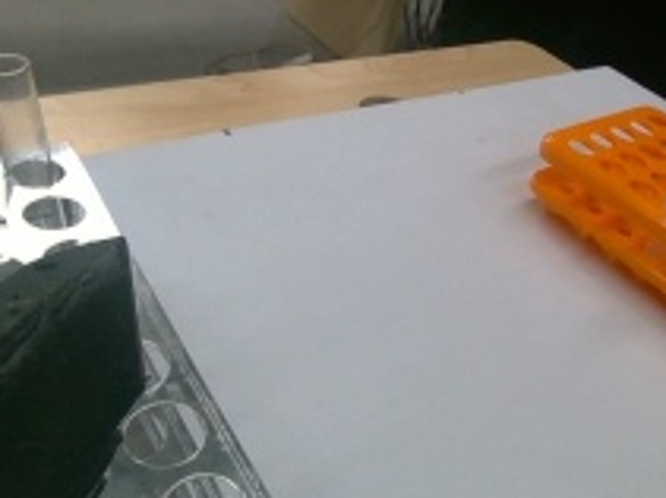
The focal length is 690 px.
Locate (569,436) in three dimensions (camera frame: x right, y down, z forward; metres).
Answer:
(0.101, 0.080, 0.284)

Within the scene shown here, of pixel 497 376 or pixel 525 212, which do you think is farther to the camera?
pixel 525 212

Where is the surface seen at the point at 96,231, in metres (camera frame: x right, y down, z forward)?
(-0.074, -0.005, 0.225)

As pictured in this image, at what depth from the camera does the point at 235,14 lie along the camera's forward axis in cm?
228.5

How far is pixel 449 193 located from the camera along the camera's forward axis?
1.353 ft

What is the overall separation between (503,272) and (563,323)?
4.3cm

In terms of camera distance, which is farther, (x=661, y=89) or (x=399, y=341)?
(x=661, y=89)

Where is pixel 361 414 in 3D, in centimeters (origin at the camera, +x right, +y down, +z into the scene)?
(1.2, 6.7, 27.8)

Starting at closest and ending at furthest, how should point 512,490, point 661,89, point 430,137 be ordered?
point 512,490 → point 430,137 → point 661,89

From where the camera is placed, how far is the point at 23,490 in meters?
0.068

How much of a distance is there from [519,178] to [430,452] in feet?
0.753

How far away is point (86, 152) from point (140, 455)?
0.289 metres

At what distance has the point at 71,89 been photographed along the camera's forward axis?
68.48 inches

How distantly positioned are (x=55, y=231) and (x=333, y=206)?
184 millimetres

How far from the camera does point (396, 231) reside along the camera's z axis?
1.233 ft

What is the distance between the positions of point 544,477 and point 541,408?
36mm

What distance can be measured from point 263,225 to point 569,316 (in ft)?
0.542

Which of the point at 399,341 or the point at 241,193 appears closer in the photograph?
the point at 399,341

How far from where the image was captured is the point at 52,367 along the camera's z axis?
7.2 centimetres

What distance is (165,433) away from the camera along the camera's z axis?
17.5cm

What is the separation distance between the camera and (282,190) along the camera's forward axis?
1.272ft

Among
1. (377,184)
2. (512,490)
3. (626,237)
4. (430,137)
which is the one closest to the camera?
(512,490)

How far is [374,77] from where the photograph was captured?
22.30 inches
